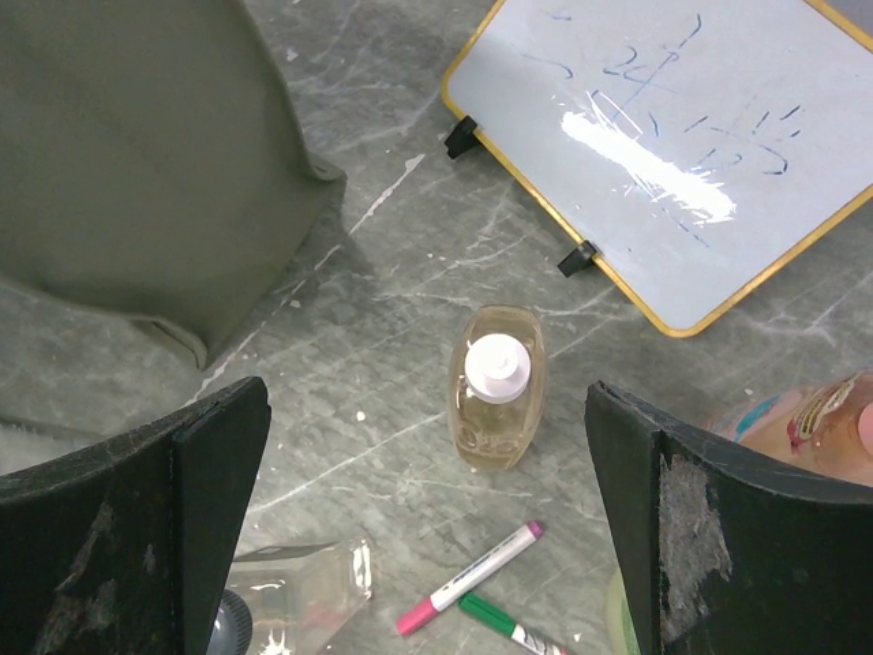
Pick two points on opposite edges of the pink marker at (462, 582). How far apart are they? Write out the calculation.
Actual size ≈ 12.4 cm
Opposite edges: (398, 631), (540, 525)
Size in pixels = √((540 - 398)² + (631 - 525)²) = 177 px
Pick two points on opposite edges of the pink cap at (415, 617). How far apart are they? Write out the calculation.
Actual size ≈ 3.0 cm
Opposite edges: (398, 631), (433, 605)
Size in pixels = √((433 - 398)² + (631 - 605)²) = 44 px
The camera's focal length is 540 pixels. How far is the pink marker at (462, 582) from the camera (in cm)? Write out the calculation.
Distance from the camera = focal length · actual size / size in pixels = 540 · 12.4 / 177 = 37.8 cm
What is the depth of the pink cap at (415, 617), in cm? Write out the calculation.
Distance from the camera = focal length · actual size / size in pixels = 540 · 3.0 / 44 = 36.8 cm
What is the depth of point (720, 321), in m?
0.42
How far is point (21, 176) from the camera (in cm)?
24.9
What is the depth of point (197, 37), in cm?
28.6
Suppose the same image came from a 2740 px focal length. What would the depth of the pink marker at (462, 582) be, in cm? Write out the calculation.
Distance from the camera = focal length · actual size / size in pixels = 2740 · 12.4 / 177 = 192.0 cm
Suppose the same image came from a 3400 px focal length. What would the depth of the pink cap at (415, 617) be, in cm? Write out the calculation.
Distance from the camera = focal length · actual size / size in pixels = 3400 · 3.0 / 44 = 231.8 cm
